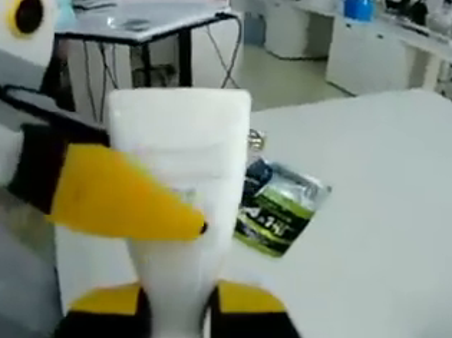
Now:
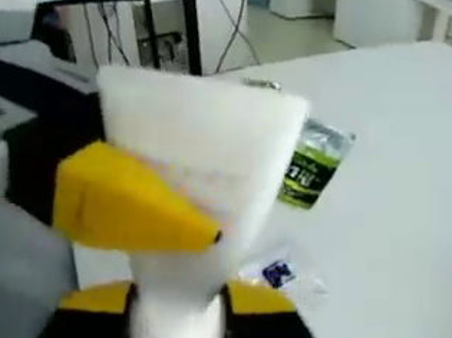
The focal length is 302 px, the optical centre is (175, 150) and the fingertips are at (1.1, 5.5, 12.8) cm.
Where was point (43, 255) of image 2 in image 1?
[30, 280]
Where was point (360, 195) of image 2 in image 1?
[332, 243]
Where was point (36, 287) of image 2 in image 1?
[22, 309]
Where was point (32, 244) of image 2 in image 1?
[19, 268]
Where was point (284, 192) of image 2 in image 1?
[258, 240]
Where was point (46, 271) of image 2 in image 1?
[32, 295]
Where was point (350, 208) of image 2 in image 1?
[321, 256]
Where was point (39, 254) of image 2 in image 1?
[26, 279]
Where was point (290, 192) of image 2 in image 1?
[264, 241]
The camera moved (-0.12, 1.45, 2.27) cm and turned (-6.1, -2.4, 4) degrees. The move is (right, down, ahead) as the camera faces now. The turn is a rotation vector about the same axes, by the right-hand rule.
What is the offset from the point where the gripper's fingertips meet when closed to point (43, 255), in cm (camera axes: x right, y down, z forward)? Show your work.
Match in image 1: (30, 280)
Lens distortion: too large to triangulate
Estimated depth ≈ 23.7 cm
Right of the camera ≈ -11.6 cm
Down from the camera ≈ 9.4 cm
Offset = (right, down, depth) - fingertips = (-11.6, 9.4, 23.7) - (1.1, 5.5, 12.8) = (-12.7, 3.9, 10.9) cm
Would the fingertips close on that exact spot? no
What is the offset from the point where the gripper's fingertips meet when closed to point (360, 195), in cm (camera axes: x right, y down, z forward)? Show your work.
Match in image 1: (332, 243)
Lens distortion: too large to triangulate
Estimated depth ≈ 26.9 cm
Right of the camera ≈ 19.3 cm
Down from the camera ≈ 4.7 cm
Offset = (right, down, depth) - fingertips = (19.3, 4.7, 26.9) - (1.1, 5.5, 12.8) = (18.2, -0.8, 14.1) cm
Would the fingertips close on that exact spot? no
